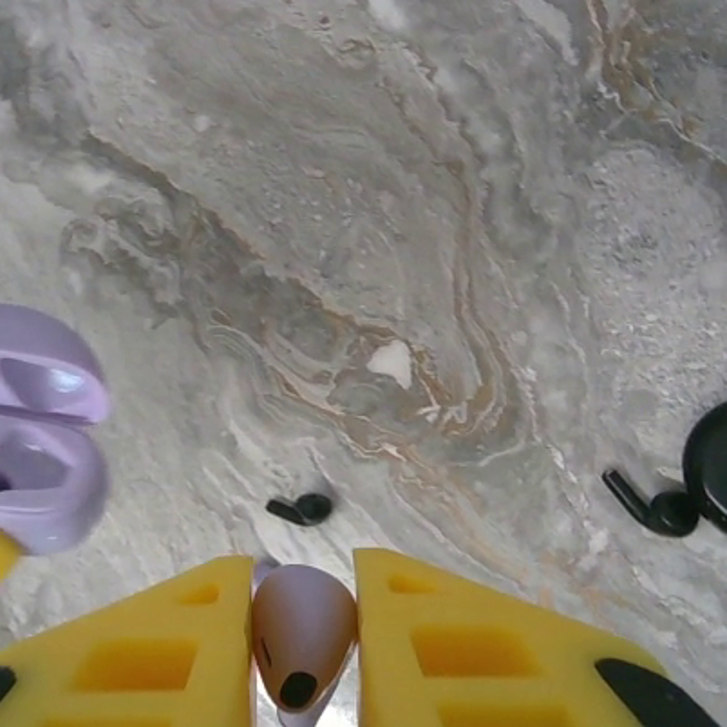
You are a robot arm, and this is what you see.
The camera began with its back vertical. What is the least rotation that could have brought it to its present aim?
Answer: roughly 65°
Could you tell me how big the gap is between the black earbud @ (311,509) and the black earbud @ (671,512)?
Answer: roughly 0.109 m
